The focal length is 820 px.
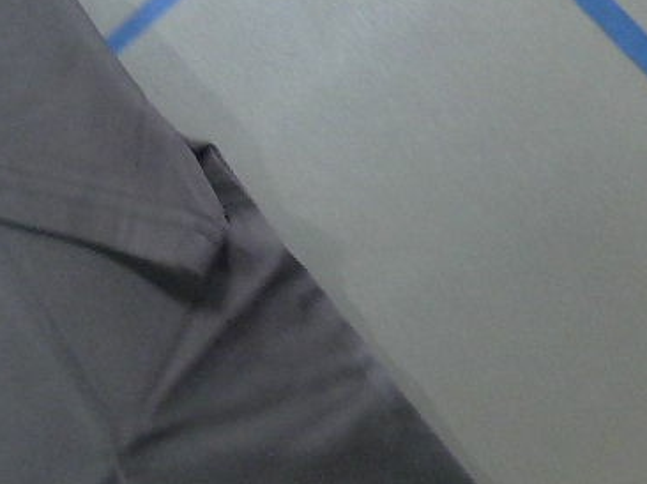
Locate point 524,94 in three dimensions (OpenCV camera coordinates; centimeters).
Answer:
(7.3, -5.4, 31.5)

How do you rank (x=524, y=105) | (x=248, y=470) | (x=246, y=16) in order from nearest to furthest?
(x=248, y=470) < (x=524, y=105) < (x=246, y=16)

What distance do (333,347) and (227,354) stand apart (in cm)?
3.9

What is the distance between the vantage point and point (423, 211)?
312mm

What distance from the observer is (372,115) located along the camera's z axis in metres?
0.324

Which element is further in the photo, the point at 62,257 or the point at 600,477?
the point at 62,257

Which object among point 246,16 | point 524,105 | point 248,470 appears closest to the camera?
point 248,470

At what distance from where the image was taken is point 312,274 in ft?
1.031

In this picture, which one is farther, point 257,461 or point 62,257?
point 62,257

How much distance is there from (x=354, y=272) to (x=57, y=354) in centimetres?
11.9

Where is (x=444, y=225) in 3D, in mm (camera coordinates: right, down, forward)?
(44, -6, 310)

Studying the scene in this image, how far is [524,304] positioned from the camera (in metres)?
0.300

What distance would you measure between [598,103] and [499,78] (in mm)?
36

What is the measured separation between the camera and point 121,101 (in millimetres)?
331

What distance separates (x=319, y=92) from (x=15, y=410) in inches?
6.80

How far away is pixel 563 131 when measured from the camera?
0.309 meters

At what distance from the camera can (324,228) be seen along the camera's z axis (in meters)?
0.317

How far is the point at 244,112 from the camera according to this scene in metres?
0.334

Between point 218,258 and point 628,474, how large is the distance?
0.160 meters

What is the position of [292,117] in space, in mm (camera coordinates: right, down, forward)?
(-13, -49, 330)

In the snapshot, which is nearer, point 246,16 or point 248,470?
point 248,470

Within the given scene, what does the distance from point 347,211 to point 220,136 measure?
6.2 centimetres

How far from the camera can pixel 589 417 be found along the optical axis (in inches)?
11.32
